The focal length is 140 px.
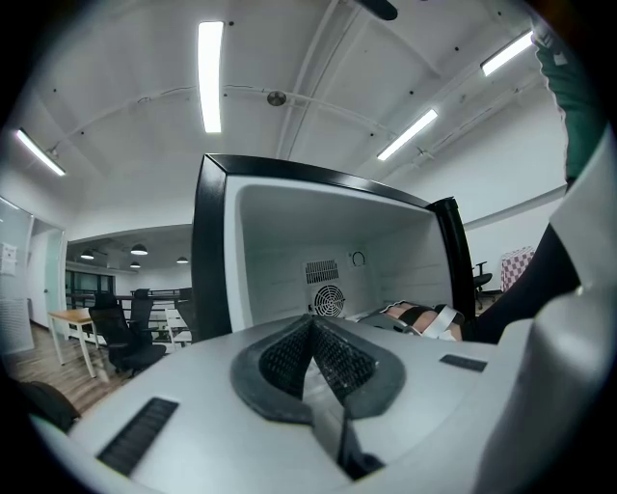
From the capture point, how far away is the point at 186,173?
1946 millimetres

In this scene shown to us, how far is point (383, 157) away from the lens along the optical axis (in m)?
2.065

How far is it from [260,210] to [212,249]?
0.072 m

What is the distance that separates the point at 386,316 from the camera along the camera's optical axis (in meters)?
0.173

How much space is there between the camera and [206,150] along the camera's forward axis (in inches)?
81.12

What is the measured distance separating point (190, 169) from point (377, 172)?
403.5 cm

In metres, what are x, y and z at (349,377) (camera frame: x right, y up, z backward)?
(0.023, -0.075, -0.065)

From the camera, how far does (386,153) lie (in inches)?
77.74

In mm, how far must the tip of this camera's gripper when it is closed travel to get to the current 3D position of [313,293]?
211

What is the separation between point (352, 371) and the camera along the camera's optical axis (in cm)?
6.4

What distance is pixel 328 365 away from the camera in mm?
83

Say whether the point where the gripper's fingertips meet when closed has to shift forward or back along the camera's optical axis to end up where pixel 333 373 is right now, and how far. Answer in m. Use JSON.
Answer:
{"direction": "back", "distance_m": 0.032}

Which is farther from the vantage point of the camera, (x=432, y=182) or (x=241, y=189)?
(x=432, y=182)

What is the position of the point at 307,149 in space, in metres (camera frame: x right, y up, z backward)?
(-0.053, 1.937, -2.519)

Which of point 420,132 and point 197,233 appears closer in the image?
point 197,233

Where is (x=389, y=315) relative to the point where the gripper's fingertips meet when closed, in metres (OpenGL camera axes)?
(0.103, -0.040, -0.066)

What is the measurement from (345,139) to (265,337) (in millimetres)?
3198

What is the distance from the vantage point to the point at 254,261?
28.2 centimetres

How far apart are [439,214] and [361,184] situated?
0.240m

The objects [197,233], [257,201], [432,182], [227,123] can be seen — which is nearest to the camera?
[197,233]

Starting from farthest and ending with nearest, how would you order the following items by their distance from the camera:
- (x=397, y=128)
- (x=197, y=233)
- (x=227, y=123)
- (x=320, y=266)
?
1. (x=397, y=128)
2. (x=227, y=123)
3. (x=320, y=266)
4. (x=197, y=233)

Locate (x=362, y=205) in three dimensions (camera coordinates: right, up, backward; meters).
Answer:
(0.065, 0.053, -0.169)

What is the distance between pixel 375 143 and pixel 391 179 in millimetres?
1280

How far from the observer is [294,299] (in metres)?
0.298

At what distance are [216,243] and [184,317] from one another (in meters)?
1.907

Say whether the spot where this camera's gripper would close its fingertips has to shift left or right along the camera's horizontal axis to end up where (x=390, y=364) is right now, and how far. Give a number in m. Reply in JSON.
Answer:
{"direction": "right", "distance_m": 0.027}

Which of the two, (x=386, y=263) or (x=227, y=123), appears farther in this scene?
(x=227, y=123)
